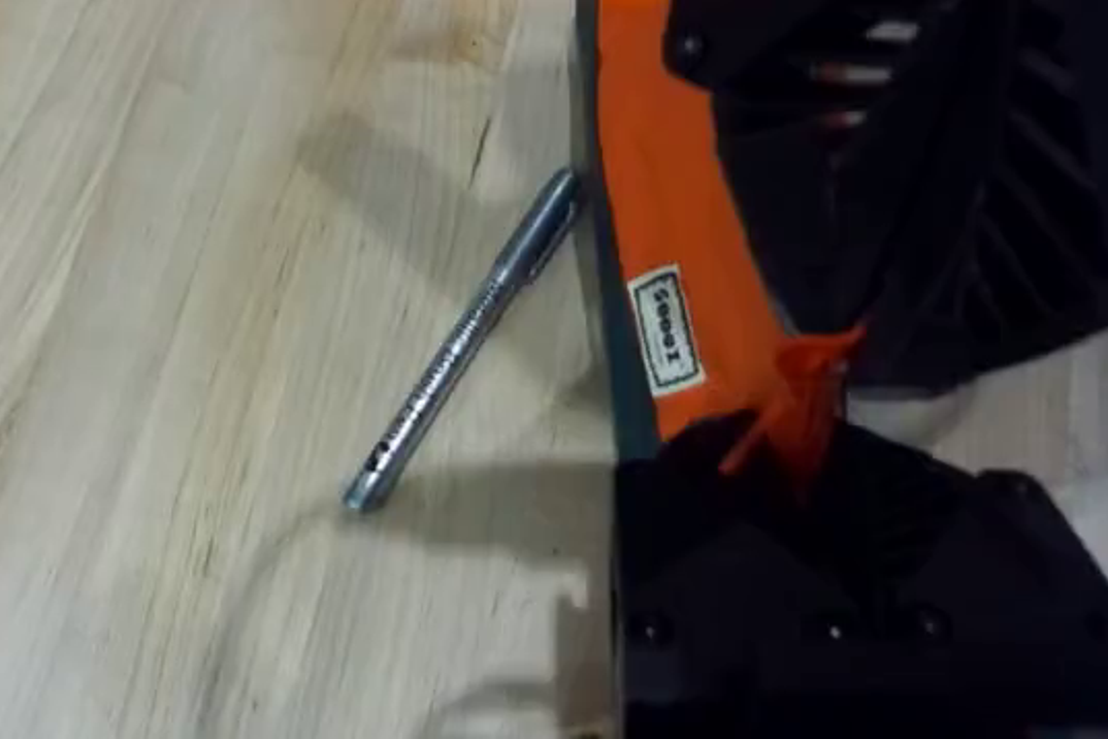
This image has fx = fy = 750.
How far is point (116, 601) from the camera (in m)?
0.249
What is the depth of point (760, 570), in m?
0.108
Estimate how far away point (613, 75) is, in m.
0.203
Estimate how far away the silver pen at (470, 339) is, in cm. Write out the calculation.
Real size: about 14.0 cm
Edges: (360, 510), (577, 176)
Size in the image = sqrt((577 - 360)^2 + (510 - 176)^2) = 398 px
Distance = focal length * real size / size in the image = 750 * 14.0 / 398 = 26.4 cm
